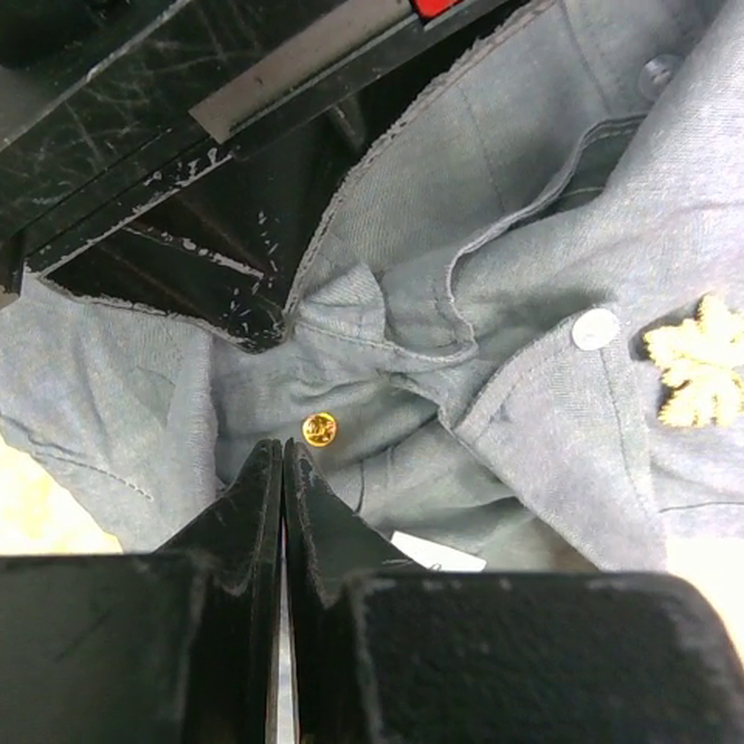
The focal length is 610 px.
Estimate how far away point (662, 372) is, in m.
0.182
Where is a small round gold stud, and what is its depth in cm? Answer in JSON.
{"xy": [318, 430], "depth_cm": 19.6}
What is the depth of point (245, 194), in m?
0.119
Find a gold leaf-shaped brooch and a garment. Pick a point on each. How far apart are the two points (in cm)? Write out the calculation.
Gold leaf-shaped brooch: pixel (701, 360), depth ≈ 17.9 cm
Garment: pixel (526, 434), depth ≈ 16.9 cm
Gap in the image plane ≈ 6.1 cm
Depth gap = 17.9 − 16.9 = 1.0 cm
Distance = √(gap in the image plane² + depth gap²) = √(6.1² + 1.0²) = 6.2 cm
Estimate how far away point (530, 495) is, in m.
0.172
